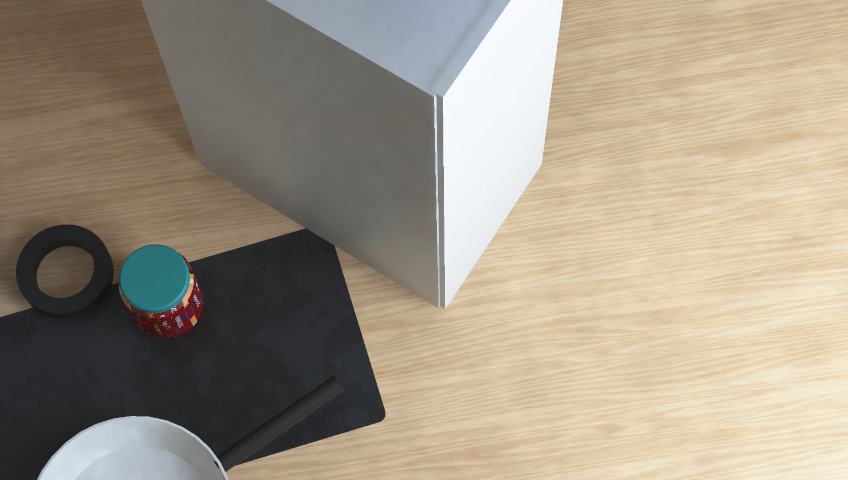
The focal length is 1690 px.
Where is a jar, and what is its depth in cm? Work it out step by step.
Position in the image: (160, 291)
Edges: (127, 307), (193, 274)
Apparent span = √((193 - 127)² + (307 - 274)²) = 74 px
Physical span ≈ 8.6 cm
Depth = focal length × physical span / apparent span = 1690 × 8.6 / 74 = 196.4 cm
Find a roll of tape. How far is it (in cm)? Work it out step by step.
Position in the image: (51, 243)
Edges: (22, 292), (107, 250)
Apparent span = √((107 - 22)² + (292 - 250)²) = 95 px
Physical span ≈ 11.4 cm
Depth = focal length × physical span / apparent span = 1690 × 11.4 / 95 = 202.8 cm
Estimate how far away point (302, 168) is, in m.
1.91
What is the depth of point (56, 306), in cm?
205.8
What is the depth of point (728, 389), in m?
2.04
